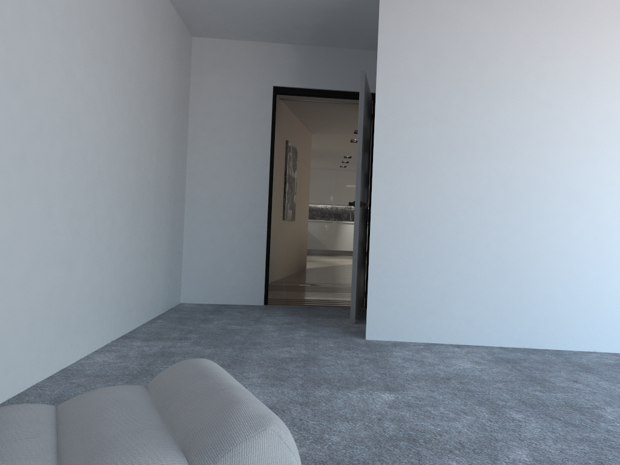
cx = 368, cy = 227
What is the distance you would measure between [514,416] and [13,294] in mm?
2123

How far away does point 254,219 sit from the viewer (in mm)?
5053

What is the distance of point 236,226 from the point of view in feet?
16.5

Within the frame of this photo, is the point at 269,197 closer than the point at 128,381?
No

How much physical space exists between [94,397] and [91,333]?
2.02 metres

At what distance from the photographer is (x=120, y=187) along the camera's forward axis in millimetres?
3311

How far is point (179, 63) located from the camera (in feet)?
15.0

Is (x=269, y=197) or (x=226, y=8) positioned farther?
(x=269, y=197)

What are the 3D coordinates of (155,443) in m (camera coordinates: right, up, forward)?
(-0.38, -0.39, 0.95)

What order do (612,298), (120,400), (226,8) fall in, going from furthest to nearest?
(226,8), (612,298), (120,400)

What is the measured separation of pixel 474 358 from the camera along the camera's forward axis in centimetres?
325

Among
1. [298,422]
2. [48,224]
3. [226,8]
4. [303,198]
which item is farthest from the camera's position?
[303,198]

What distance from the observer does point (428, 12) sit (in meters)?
3.66

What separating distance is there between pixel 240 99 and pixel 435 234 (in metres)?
2.51

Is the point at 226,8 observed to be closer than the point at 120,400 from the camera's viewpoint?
No

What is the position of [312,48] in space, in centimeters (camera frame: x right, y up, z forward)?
(-54, 171, 511)

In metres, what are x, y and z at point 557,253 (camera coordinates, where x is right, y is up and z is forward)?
(1.28, -0.18, 3.60)

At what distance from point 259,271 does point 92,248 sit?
2.20 meters

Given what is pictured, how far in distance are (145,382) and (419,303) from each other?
1828 mm

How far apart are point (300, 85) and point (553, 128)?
2510 millimetres

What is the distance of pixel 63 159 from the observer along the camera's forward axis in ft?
8.39

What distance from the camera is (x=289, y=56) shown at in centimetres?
509

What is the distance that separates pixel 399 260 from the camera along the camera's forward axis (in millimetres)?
3657
